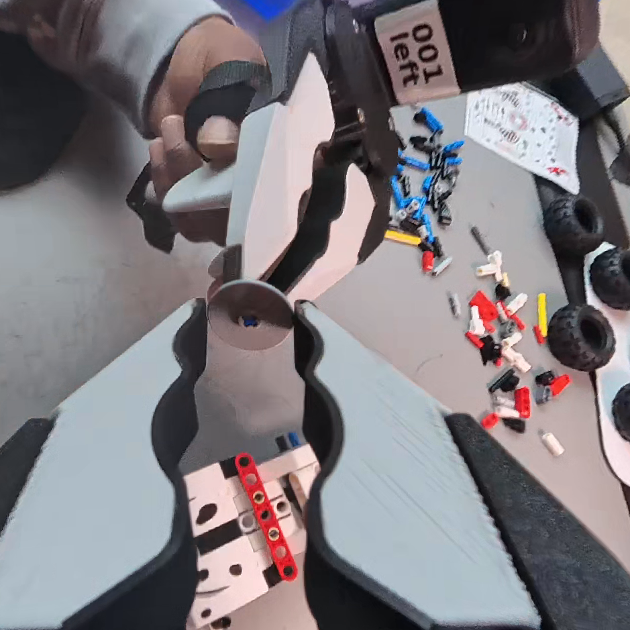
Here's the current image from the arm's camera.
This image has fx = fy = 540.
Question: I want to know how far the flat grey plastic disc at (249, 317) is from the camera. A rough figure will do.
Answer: 145 mm

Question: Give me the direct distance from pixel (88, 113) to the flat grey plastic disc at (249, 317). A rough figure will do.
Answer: 265 mm

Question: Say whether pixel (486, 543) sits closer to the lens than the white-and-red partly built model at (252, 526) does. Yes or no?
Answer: Yes

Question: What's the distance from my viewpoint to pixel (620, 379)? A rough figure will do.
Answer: 488 mm

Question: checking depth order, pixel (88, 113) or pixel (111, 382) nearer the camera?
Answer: Pixel (111, 382)

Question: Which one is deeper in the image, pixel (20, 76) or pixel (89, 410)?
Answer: Pixel (20, 76)

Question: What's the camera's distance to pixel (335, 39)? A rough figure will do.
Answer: 213 mm

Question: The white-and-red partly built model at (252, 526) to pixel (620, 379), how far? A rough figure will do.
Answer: 390 mm

